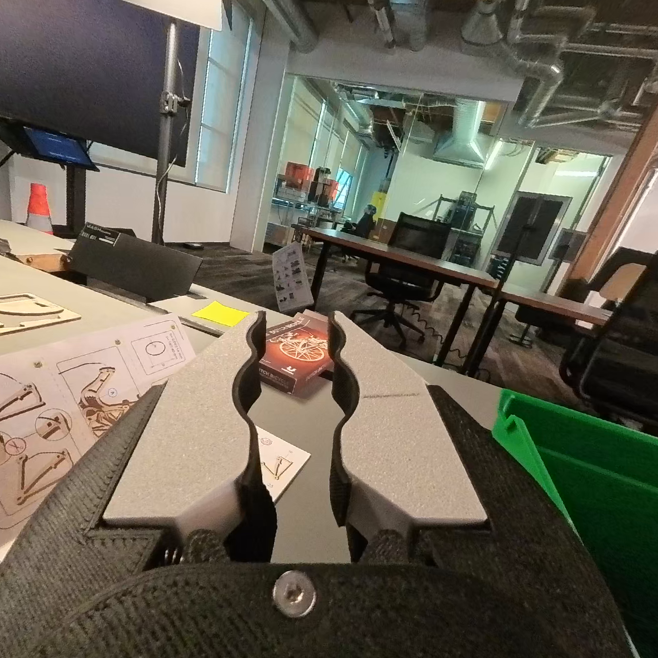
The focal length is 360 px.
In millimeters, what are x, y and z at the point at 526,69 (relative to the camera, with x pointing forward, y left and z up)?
(4087, -2034, 2683)

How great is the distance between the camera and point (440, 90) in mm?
4425

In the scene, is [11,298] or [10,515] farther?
[11,298]

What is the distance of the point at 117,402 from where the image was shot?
0.215 metres

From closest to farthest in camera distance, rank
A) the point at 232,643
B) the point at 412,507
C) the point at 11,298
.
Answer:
the point at 232,643, the point at 412,507, the point at 11,298

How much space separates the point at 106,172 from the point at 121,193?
0.765 ft

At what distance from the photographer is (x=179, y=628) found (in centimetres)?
4.3

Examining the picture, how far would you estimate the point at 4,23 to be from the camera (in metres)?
1.201

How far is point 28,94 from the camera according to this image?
1.313 m

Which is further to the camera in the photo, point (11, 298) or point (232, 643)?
point (11, 298)

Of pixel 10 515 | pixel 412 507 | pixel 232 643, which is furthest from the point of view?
pixel 10 515

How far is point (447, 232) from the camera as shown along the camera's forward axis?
3.084m

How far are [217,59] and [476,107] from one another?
11.294 feet

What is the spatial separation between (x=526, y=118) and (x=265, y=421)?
5719mm

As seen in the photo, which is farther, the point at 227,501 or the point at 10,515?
the point at 10,515

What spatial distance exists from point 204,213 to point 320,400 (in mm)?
5022

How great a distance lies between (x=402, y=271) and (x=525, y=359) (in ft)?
5.217

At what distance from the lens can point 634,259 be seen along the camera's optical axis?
2048 mm

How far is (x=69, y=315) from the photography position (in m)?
0.376

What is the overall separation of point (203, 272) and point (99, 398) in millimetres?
3576

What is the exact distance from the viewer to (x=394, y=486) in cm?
6.9

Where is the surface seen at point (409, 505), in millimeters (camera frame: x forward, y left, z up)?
(66, -15, -33)

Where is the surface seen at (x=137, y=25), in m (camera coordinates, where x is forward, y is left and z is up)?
(1.675, 0.907, 1.413)
